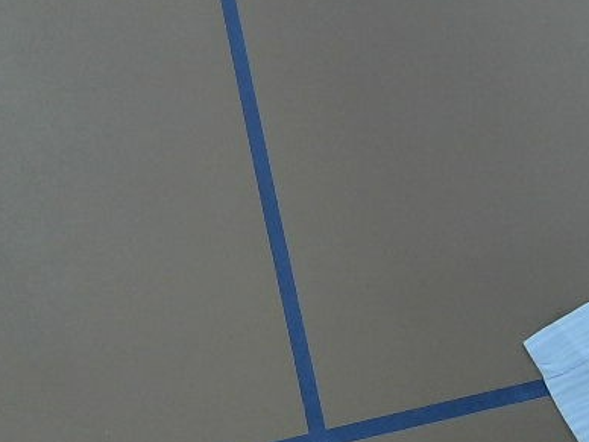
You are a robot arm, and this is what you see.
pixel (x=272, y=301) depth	42.7 cm
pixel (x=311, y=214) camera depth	43.8 cm
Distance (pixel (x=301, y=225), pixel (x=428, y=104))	11.1 cm
